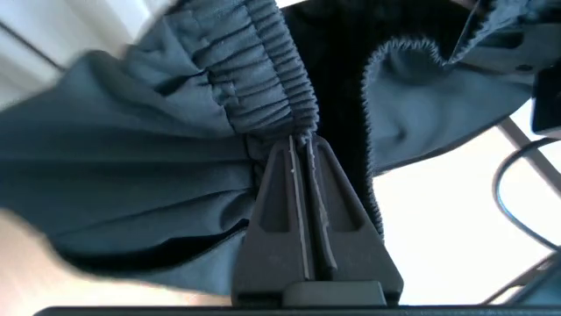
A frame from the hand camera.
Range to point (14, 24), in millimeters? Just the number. 646
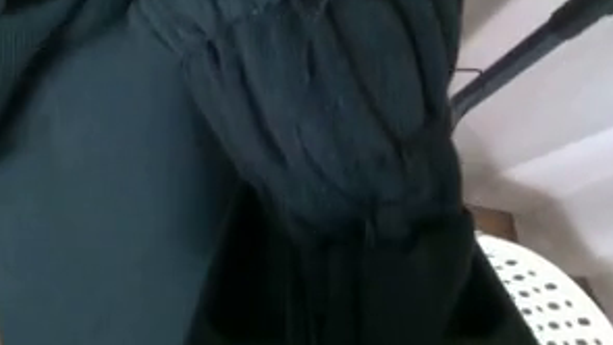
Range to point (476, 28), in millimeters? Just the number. 953
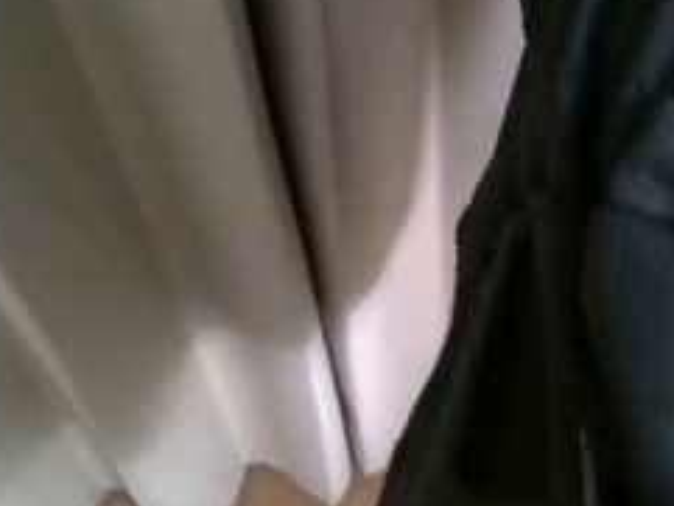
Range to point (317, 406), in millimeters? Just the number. 1015
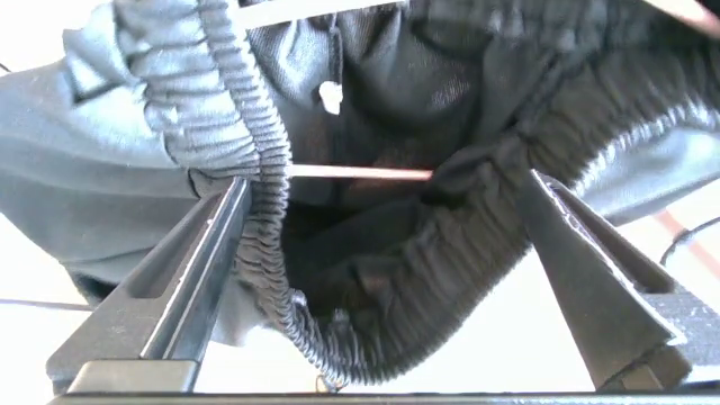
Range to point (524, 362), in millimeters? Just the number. 1189
